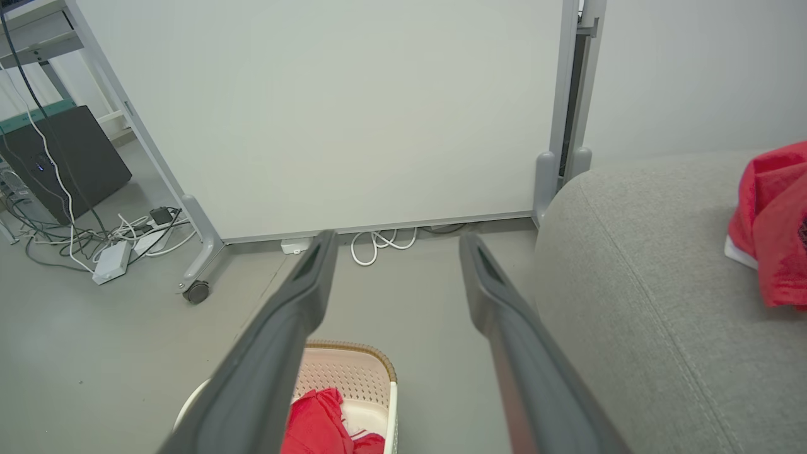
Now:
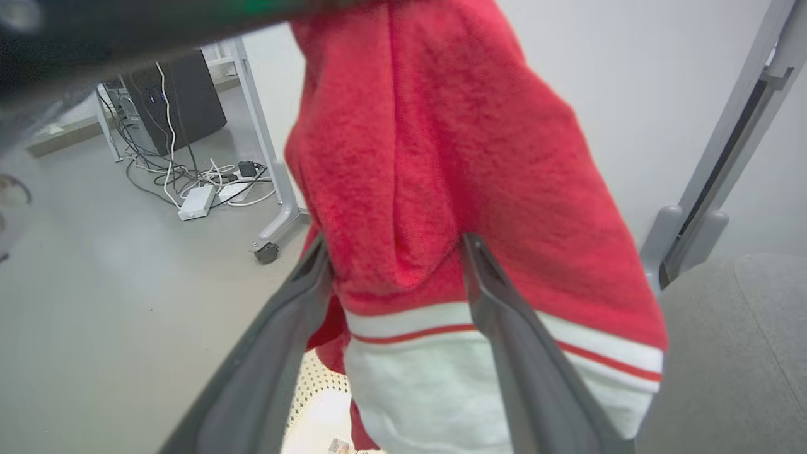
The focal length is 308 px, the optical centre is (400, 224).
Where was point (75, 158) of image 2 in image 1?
out of view
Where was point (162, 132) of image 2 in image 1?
[57, 197]
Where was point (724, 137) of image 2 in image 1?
[566, 85]
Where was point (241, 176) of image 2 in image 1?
[156, 225]
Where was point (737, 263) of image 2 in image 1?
[581, 178]
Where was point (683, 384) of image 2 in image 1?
[561, 283]
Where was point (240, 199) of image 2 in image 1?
[159, 248]
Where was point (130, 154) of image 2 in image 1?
[26, 232]
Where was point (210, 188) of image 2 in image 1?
[124, 244]
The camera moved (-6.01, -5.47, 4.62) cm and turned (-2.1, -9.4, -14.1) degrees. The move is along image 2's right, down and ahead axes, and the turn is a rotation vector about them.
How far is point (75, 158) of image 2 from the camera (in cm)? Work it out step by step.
Same point in image 1: out of view, so can't triangulate
Depth ≈ 173.7 cm
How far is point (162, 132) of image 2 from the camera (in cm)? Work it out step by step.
Same point in image 1: (57, 197)
Lens distortion: too large to triangulate
Depth ≈ 156.0 cm
